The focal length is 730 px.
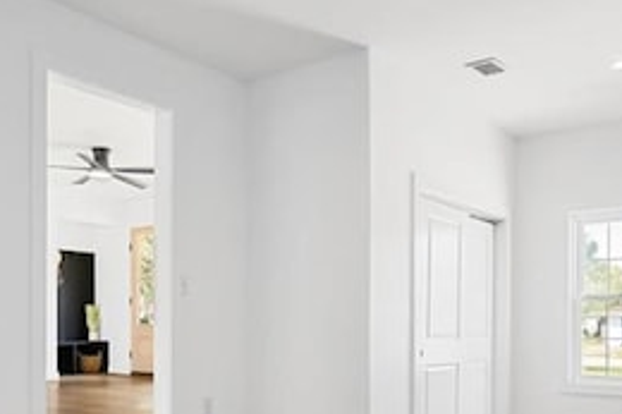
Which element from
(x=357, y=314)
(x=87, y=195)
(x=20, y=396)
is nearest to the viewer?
(x=20, y=396)

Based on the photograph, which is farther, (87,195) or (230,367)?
(87,195)

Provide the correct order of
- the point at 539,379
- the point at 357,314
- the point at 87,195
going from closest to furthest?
1. the point at 357,314
2. the point at 539,379
3. the point at 87,195

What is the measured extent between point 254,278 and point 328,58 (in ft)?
5.11

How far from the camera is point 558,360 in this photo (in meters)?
6.43

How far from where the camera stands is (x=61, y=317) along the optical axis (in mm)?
11316

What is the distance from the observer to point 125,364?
11.5m

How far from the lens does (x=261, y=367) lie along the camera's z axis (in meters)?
4.99

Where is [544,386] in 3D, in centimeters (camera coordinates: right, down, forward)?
(202, 159, 645)

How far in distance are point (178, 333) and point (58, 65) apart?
177cm

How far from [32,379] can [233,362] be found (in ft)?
5.46

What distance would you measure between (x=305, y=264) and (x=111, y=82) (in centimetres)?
169

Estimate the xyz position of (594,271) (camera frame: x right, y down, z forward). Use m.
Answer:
(2.39, 0.59, 6.48)

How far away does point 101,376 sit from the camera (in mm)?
11058

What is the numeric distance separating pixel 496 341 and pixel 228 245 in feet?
9.21

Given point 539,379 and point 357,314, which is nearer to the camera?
point 357,314

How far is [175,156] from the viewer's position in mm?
4747

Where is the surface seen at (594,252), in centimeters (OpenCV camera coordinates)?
(239, 43, 651)

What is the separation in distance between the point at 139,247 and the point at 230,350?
281 inches

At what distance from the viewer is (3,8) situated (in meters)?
3.74

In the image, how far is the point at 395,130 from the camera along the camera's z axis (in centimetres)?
505

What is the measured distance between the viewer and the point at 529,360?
6560 mm

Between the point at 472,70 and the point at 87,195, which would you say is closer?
the point at 472,70
